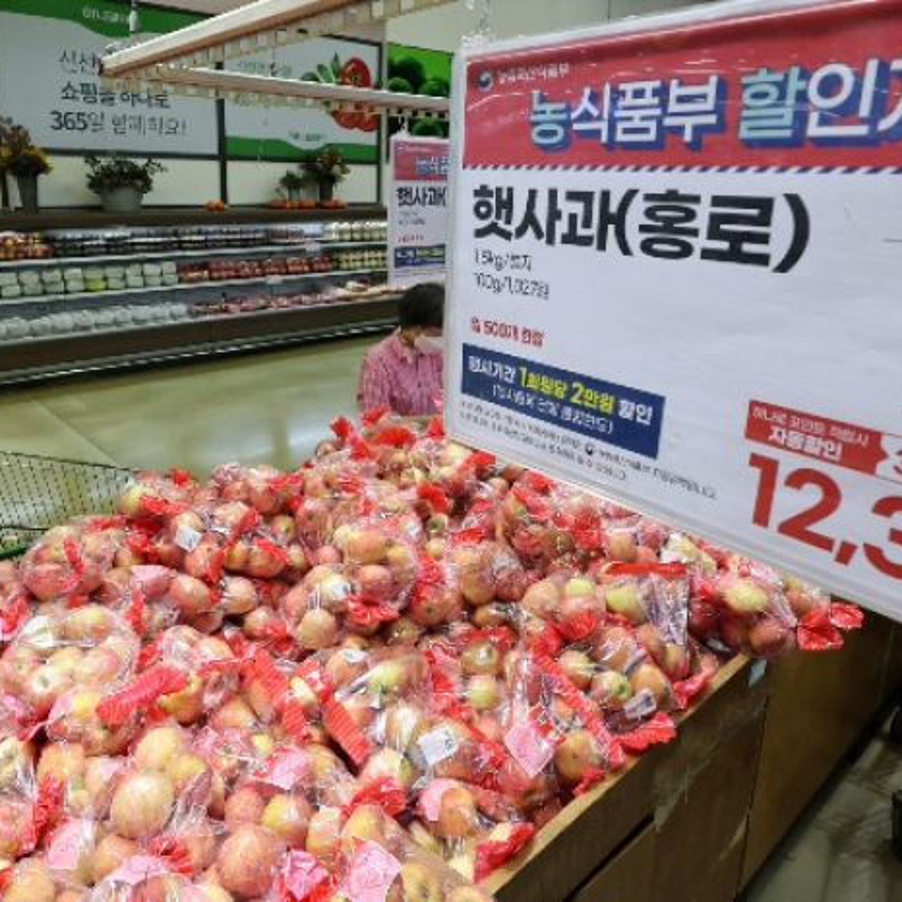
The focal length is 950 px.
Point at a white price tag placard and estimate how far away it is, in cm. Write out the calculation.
Pixel: (417, 210)
Endpoints: (415, 283), (420, 138)
Size in pixels = sqrt((420 - 415)^2 + (283 - 138)^2) = 145 px
True size: about 51.6 cm
Depth = focal length * true size / size in pixels = 950 * 51.6 / 145 = 338.1 cm
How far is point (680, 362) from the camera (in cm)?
109.6
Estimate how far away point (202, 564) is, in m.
1.687
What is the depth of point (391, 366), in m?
3.105
